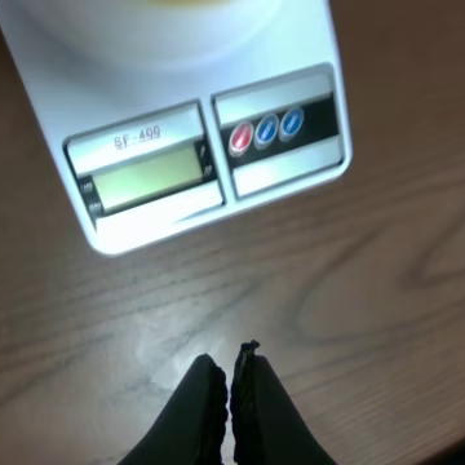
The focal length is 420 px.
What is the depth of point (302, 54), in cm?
21.3
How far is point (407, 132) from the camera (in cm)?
26.4
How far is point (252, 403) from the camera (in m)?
0.074
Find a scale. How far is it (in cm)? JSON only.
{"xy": [187, 141], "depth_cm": 20.8}
